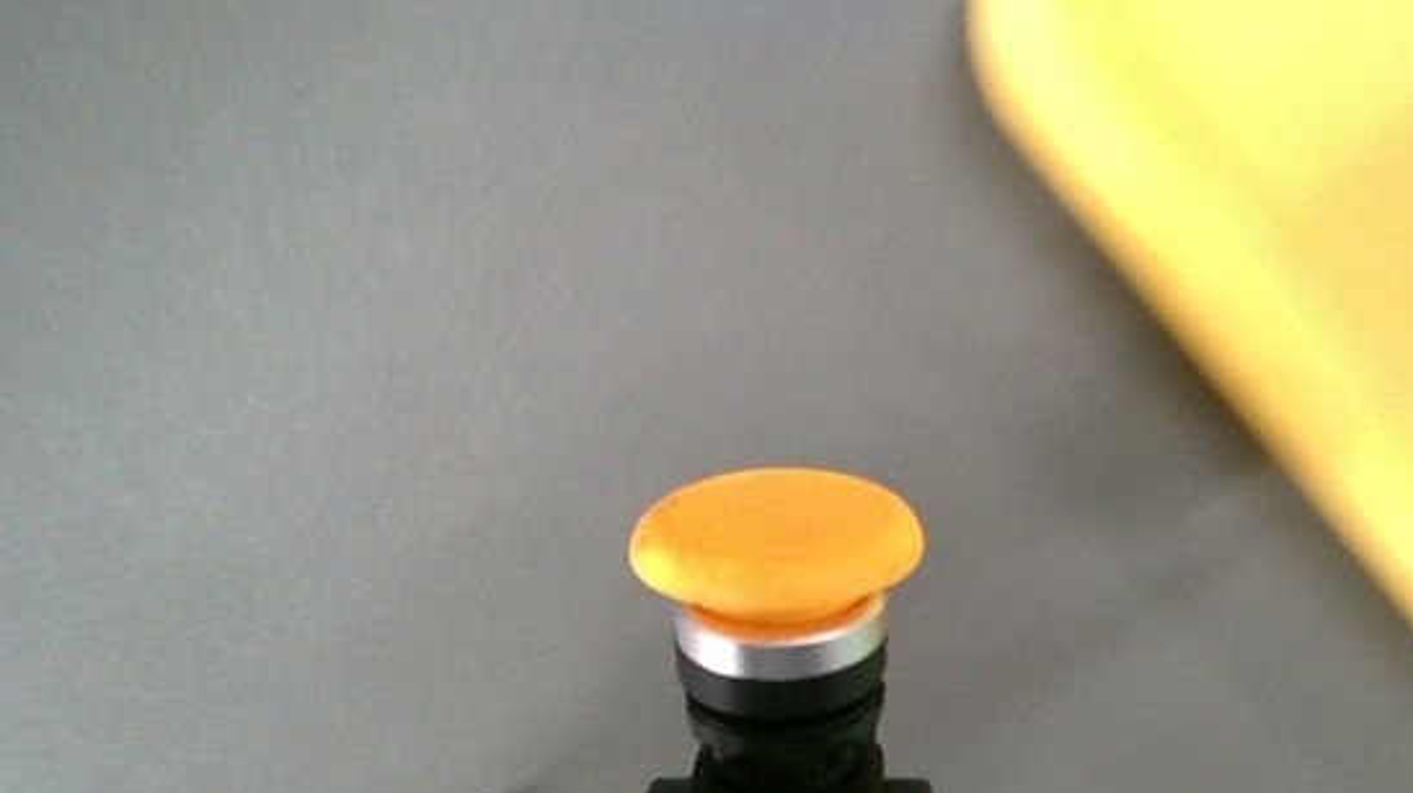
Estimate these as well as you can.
Prompt: Does the right side of the frame lie nearer to the yellow tray at 1339,109 than the left side does?
Response: yes

Prompt: Swinging the camera right or left would put the yellow tray at 1339,109 closer to the centre of view. Which is it?
Response: right

